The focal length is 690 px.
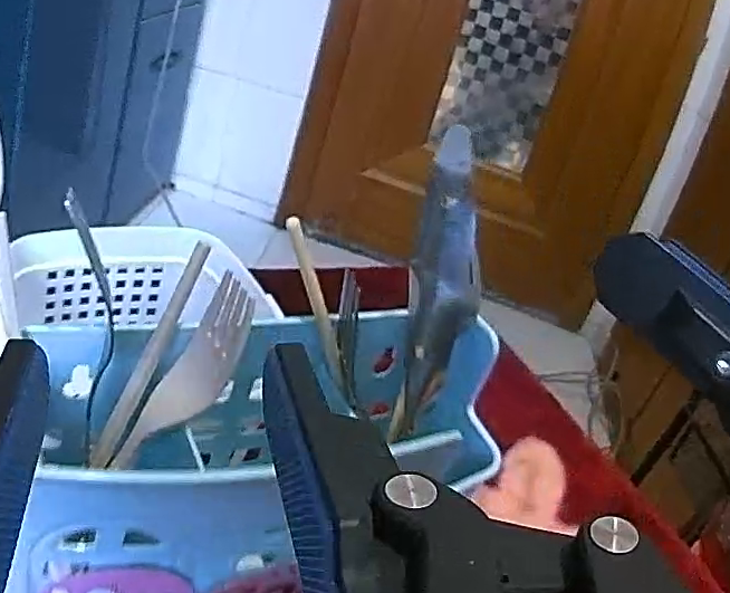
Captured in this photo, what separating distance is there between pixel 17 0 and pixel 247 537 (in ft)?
2.648

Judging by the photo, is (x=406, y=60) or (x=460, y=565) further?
(x=406, y=60)

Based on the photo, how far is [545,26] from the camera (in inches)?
57.49

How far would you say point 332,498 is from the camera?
0.089 m

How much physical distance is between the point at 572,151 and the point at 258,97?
0.776 m

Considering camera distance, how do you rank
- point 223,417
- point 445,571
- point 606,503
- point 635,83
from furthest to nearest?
point 635,83, point 606,503, point 223,417, point 445,571

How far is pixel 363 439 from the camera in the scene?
102mm

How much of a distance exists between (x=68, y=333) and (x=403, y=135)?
4.855 ft

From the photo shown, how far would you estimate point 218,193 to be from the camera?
1.744 m

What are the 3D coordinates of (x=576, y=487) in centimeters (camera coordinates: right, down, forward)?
(14.3, 12.5, 42.8)

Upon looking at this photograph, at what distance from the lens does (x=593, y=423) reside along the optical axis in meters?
1.488

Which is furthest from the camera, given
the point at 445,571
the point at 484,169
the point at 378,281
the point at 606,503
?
the point at 484,169

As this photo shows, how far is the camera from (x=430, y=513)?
0.084m

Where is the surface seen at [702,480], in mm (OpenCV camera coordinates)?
(311, 170, 553)

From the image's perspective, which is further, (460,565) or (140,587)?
(140,587)

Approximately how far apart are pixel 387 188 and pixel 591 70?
57.4cm

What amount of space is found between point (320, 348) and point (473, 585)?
17.9 centimetres

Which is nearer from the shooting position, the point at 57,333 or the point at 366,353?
the point at 57,333

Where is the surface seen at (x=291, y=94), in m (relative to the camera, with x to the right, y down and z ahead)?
(-0.166, -0.478, 1.591)

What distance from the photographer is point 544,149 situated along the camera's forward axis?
159.3 centimetres

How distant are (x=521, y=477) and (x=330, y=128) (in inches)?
51.94

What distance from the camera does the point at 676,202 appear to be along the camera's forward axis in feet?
4.882

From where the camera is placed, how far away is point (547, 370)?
1.612 meters
